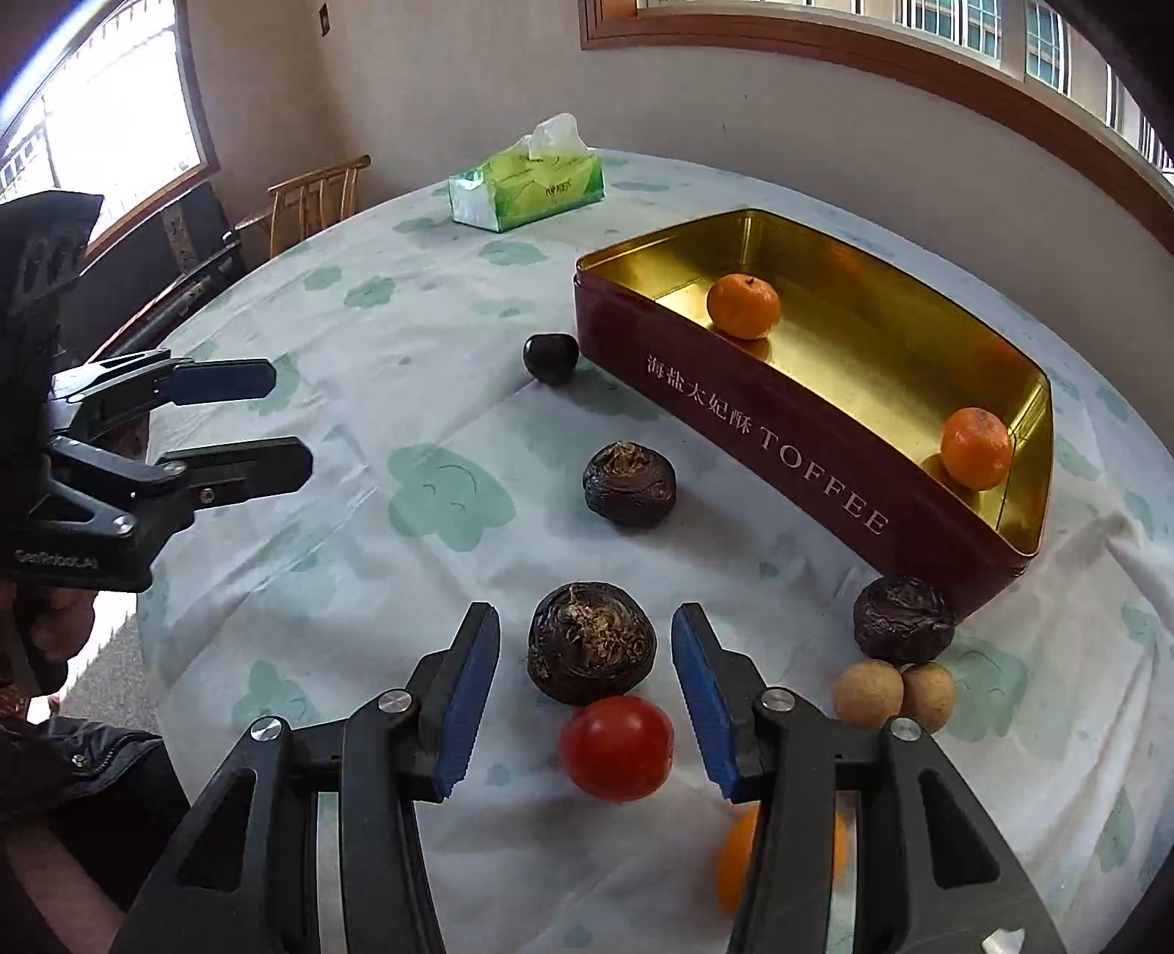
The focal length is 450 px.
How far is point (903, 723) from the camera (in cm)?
6.1
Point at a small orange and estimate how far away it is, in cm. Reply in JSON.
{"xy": [732, 858], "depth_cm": 8.3}
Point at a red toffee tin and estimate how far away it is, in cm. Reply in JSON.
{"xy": [770, 439], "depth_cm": 16.1}
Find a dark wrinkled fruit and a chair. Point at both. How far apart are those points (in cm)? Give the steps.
Dark wrinkled fruit: pixel (591, 641), depth ≈ 11.9 cm
Chair: pixel (315, 194), depth ≈ 91.4 cm
Difference across the image ≈ 121.2 cm
Depth difference = 91.4 - 11.9 = 79.5 cm
Straight-line distance = sqrt(difference across the image^2 + depth difference^2) = sqrt(121.2^2 + 79.5^2) = 144.9 cm
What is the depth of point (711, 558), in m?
0.16
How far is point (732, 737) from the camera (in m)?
0.07
